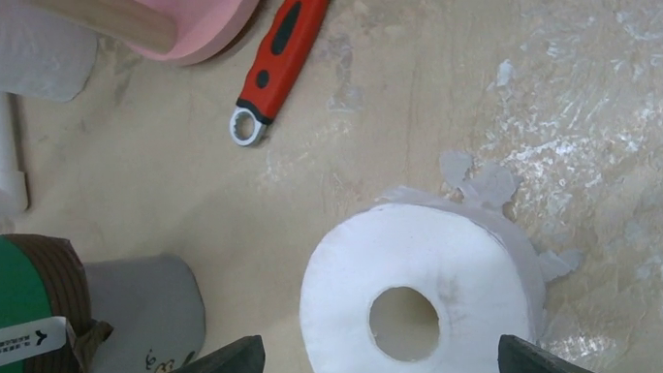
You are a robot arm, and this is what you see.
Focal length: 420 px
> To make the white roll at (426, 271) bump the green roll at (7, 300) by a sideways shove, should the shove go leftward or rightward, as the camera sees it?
leftward
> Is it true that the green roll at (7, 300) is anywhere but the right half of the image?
yes
